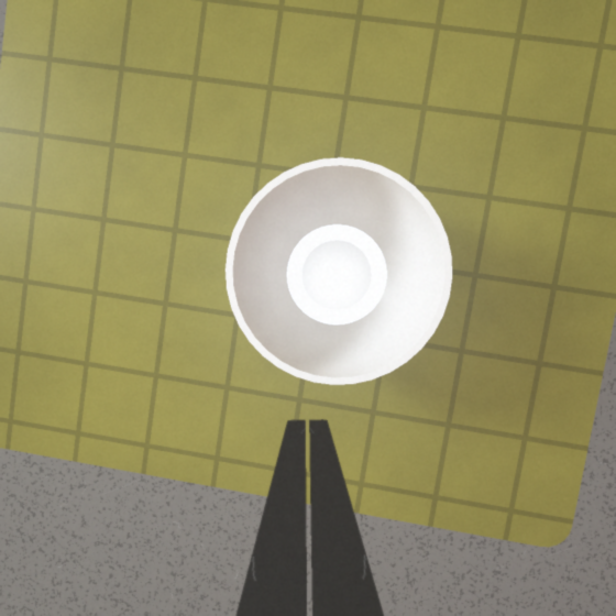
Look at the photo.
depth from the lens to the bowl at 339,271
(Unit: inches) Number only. 8.5
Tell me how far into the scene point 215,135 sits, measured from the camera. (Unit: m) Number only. 0.220
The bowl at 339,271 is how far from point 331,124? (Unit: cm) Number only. 7.6
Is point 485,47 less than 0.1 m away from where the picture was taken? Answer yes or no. No.
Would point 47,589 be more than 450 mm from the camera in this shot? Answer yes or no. No.
